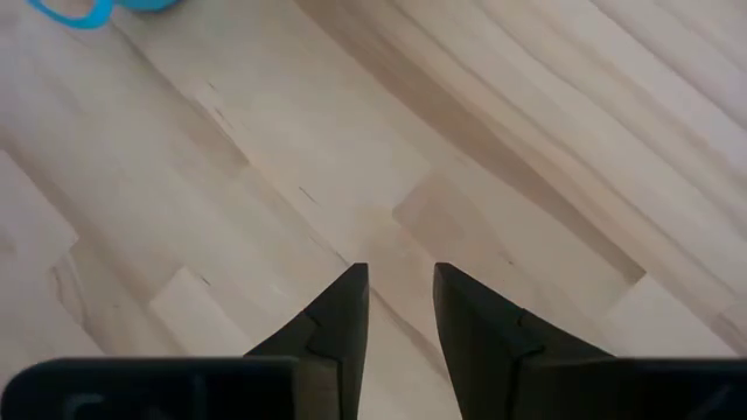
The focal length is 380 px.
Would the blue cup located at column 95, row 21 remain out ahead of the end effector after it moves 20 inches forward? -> no
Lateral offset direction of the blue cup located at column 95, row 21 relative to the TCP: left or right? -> Left, as far as I can tell.
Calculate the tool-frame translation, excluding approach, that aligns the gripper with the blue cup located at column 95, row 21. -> Move the gripper 9.5 inches to the left and 3.7 inches up.
